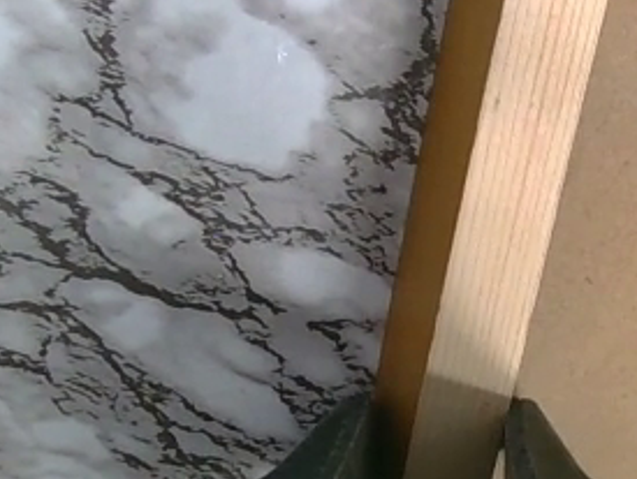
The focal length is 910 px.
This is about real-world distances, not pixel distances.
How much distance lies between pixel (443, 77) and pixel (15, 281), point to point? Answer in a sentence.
The 3D distance between pixel (443, 77) and pixel (15, 281) comes to 6.7 cm.
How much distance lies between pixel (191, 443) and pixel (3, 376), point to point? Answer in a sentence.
The 3D distance between pixel (191, 443) and pixel (3, 376) comes to 2.9 cm.
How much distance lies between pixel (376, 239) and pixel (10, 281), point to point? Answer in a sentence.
The 3D distance between pixel (376, 239) and pixel (10, 281) comes to 5.3 cm.
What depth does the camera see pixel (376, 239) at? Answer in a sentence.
In camera coordinates, pixel (376, 239) has a depth of 14.4 cm.
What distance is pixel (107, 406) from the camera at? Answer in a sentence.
Relative to the camera, pixel (107, 406) sits at a depth of 14.3 cm.
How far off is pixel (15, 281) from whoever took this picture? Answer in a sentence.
In this image, the depth of pixel (15, 281) is roughly 13.5 cm.
